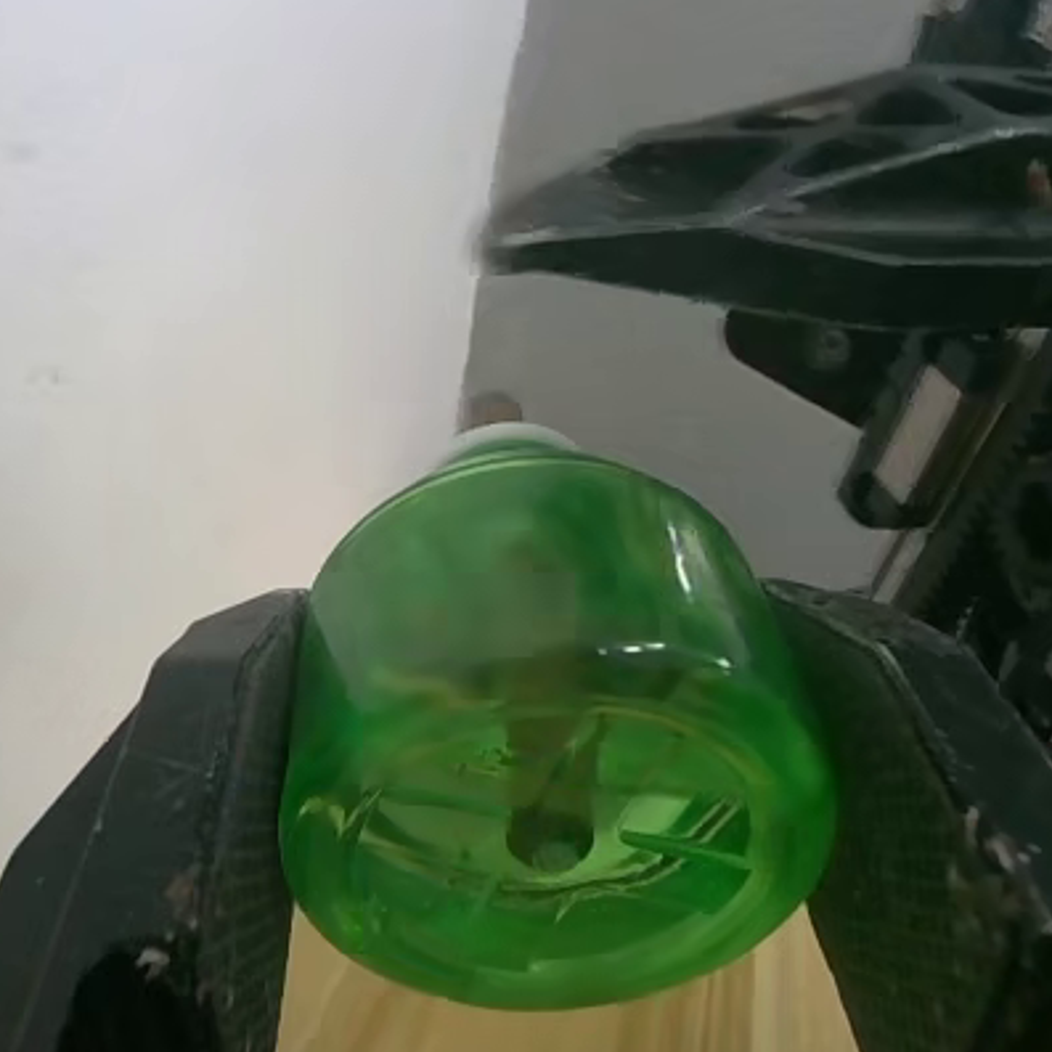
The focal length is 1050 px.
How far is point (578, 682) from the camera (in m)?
0.074
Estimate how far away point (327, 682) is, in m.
0.082
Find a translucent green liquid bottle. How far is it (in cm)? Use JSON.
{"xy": [531, 735], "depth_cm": 7.7}
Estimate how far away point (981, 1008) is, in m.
0.061
